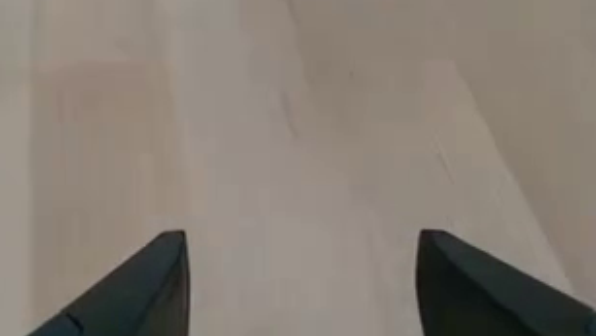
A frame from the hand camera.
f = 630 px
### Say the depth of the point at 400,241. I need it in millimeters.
180 mm

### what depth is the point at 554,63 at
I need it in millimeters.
219 mm

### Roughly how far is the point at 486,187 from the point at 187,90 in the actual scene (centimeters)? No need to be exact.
10 cm

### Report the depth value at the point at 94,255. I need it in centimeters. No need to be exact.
18 cm

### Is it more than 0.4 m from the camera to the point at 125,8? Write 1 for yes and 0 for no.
0

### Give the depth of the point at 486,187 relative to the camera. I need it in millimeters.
191 mm

